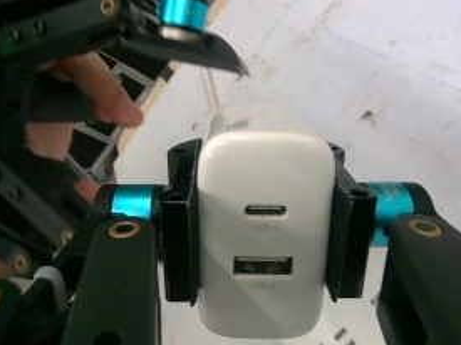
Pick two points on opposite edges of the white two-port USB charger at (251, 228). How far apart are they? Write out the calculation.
True size ≈ 3.0 cm
Edges: (200, 228), (329, 228)
Apparent size = 329 − 200 = 129 px
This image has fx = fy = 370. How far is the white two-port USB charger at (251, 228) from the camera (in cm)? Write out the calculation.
Distance = focal length × true size / apparent size = 370 × 3.0 / 129 = 8.6 cm
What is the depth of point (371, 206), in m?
0.08
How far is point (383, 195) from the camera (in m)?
0.08
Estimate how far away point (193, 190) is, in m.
0.08
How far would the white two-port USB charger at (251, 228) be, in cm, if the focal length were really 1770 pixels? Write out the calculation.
Distance = focal length × true size / apparent size = 1770 × 3.0 / 129 = 41.2 cm
